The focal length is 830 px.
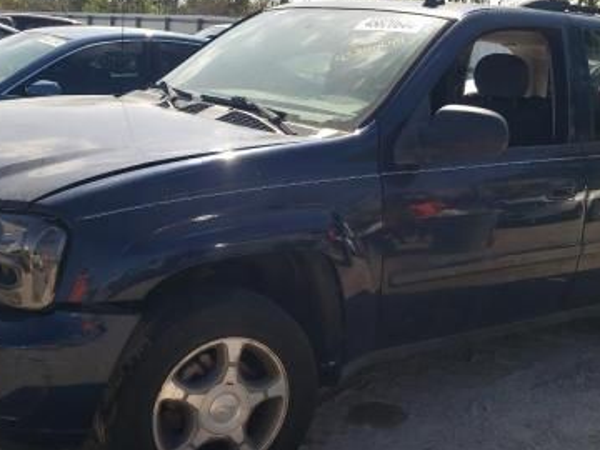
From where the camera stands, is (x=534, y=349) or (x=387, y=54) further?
(x=534, y=349)

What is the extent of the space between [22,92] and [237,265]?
149 inches

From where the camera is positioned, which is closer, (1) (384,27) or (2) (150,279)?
(2) (150,279)

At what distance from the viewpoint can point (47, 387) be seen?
238 centimetres

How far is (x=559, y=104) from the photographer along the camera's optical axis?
379 cm

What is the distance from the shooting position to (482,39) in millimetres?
3529

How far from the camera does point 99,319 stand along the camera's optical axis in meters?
2.41

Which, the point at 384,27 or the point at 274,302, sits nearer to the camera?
the point at 274,302

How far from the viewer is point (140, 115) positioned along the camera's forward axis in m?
3.28

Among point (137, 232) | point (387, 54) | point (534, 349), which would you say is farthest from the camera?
point (534, 349)

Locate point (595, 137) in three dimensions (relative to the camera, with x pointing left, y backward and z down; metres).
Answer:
(-1.37, -3.87, -0.41)

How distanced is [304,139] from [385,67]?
0.57 meters

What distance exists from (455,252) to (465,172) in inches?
12.7

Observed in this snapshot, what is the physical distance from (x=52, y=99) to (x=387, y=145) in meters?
1.60

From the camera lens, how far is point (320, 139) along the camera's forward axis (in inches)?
117

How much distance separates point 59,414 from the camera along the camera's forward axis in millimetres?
2423

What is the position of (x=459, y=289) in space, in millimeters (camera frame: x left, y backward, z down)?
(-647, -3371, 261)

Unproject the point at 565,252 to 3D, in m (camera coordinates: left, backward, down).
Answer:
(-1.20, -3.76, 0.12)

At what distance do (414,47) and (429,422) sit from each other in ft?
5.30

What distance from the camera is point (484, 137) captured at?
3.08m

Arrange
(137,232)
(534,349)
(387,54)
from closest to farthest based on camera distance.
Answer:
(137,232) < (387,54) < (534,349)

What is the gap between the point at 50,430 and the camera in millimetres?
2437

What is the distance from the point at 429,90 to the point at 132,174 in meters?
1.29
